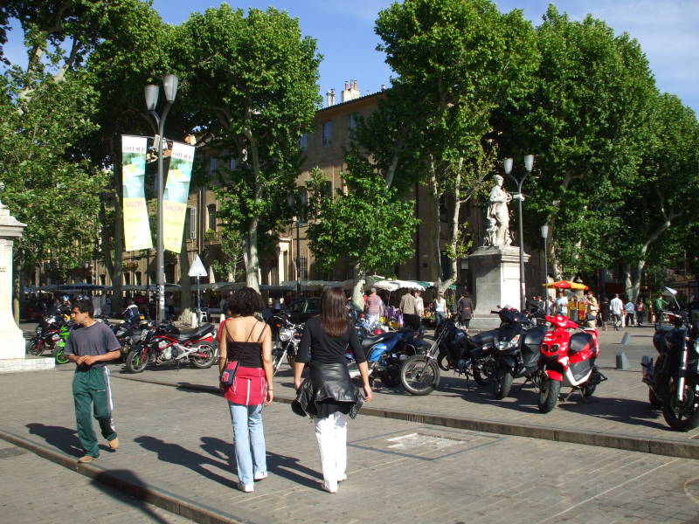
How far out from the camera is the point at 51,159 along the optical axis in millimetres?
24719

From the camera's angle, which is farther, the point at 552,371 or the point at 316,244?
the point at 316,244

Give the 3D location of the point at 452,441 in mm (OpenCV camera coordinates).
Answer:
(1199, 2097, 8062)

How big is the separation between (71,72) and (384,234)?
14.8 metres

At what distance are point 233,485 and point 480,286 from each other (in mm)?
22953

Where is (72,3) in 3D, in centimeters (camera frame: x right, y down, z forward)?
(-1072, -1001, 2669)

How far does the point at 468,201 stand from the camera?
151ft

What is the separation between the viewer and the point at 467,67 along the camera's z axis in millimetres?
31281

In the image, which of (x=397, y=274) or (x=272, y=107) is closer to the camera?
(x=272, y=107)

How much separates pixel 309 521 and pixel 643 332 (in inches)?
1093

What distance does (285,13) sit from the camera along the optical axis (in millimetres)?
32812

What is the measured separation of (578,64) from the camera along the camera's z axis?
36.4 metres

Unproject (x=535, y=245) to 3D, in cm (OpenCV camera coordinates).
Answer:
(1113, -97, 4138)

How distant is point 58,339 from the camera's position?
20.9 meters

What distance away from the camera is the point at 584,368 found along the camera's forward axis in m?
9.43

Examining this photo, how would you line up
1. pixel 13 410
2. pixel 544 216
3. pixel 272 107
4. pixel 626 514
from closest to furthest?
pixel 626 514, pixel 13 410, pixel 272 107, pixel 544 216

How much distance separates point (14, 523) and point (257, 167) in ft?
95.4

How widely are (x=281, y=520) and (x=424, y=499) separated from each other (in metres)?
1.27

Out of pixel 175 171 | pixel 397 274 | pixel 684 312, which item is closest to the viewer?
pixel 684 312

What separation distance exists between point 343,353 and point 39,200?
800 inches

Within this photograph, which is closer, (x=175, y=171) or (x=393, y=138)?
(x=175, y=171)

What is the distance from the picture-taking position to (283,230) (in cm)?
3797

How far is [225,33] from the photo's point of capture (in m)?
31.1
